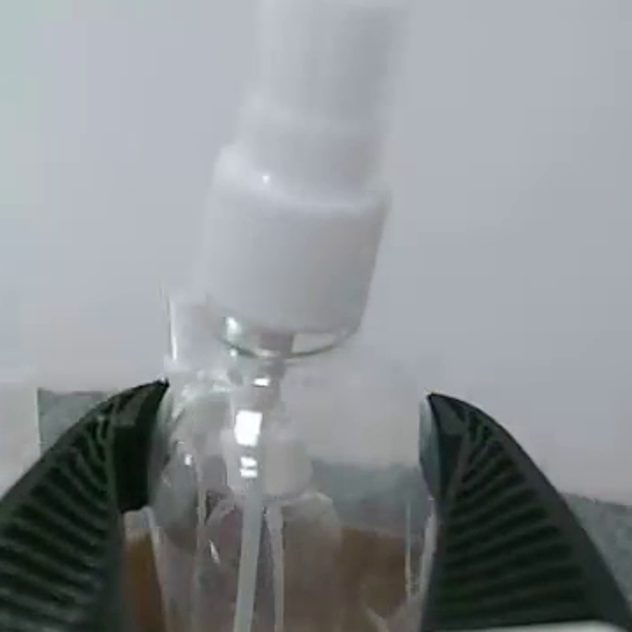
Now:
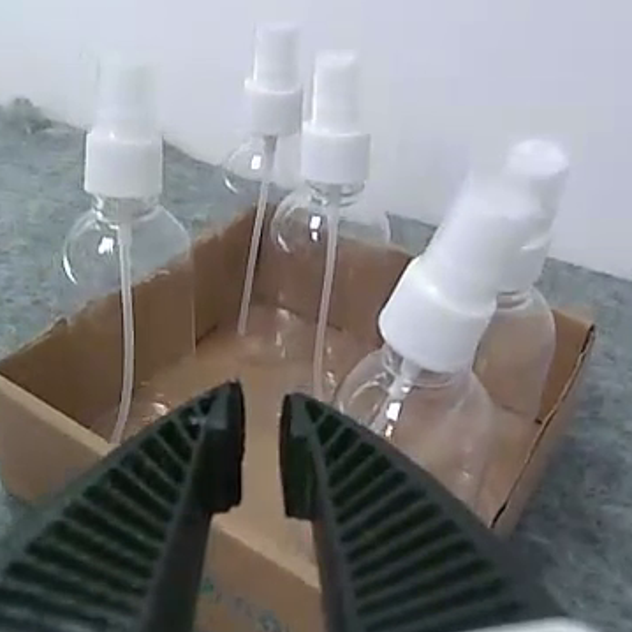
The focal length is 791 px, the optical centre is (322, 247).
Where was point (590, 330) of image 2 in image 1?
hidden
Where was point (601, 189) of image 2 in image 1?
[594, 407]
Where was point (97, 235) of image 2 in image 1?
out of view
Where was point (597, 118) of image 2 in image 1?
[575, 330]
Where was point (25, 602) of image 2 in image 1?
on the gripper
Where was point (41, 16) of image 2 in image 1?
out of view
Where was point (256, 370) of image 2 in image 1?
out of view
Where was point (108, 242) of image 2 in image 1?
out of view
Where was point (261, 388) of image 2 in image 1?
out of view
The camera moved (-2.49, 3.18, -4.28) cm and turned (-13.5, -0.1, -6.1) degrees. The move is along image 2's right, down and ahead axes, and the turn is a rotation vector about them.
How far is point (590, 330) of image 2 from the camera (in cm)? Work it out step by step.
Match in image 1: hidden, so can't triangulate
Estimated depth: about 32.0 cm
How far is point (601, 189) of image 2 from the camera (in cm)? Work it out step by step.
Match in image 1: (594, 407)
Lens distortion: small
Without the rotation = (594, 407) rotated by (13.5, 0.1, 6.1) degrees = (581, 246)
Shift in y = 246 - 189 = 57 px
Pixels from centre = 246 - 247 = -1 px
Depth = (focal length * move down - pixels from centre * move ahead) / shift = (791 * 3.18 - (-1) * (-4.28)) / 57 = (2515.38 - 4.28) / 57 = 2511.1 / 57 = 44.1 cm
